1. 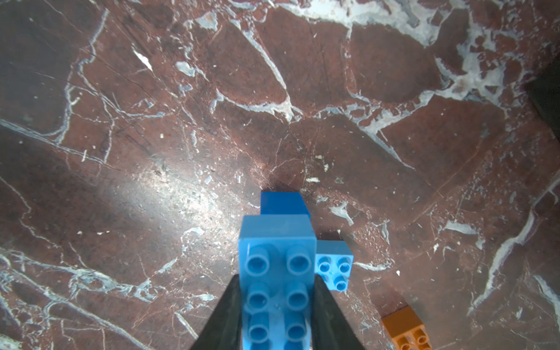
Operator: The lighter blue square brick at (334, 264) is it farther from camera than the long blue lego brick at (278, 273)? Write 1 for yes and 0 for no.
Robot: 1
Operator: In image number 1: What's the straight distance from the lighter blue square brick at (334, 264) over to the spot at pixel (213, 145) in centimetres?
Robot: My estimate is 12.9 centimeters.
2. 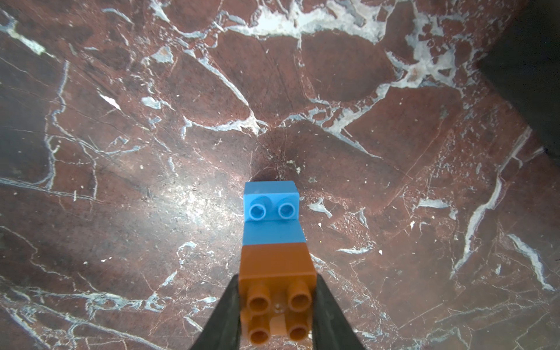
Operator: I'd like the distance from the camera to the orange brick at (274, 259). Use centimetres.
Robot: About 8.5 centimeters.
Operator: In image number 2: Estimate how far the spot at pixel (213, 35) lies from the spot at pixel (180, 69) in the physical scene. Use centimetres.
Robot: About 3.2 centimeters apart.
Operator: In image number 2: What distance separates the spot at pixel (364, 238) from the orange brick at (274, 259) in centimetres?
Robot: 14.5 centimeters or so.
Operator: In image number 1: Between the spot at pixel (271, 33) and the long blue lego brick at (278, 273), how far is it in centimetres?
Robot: Just about 13.6 centimeters.
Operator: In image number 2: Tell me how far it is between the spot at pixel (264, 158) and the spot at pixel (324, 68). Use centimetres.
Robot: ~7.8 centimeters
